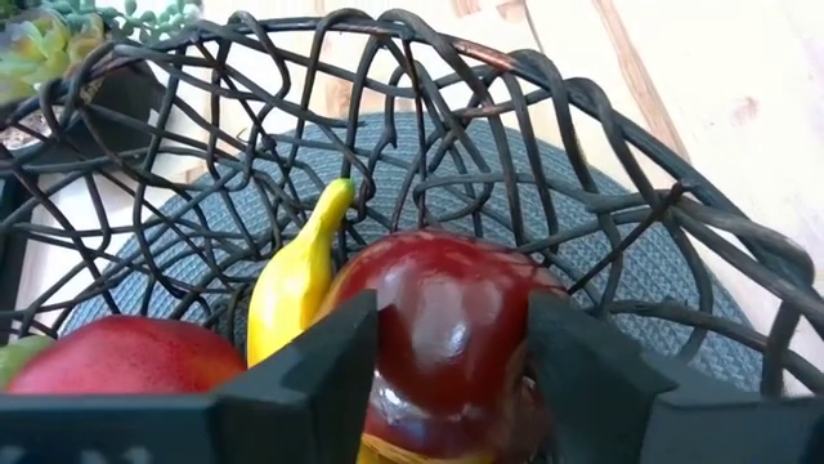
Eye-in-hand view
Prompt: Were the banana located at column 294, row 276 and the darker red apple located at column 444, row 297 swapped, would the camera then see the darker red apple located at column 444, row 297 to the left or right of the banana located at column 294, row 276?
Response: Left.

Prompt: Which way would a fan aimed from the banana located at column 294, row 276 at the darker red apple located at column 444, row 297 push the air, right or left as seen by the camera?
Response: Right.

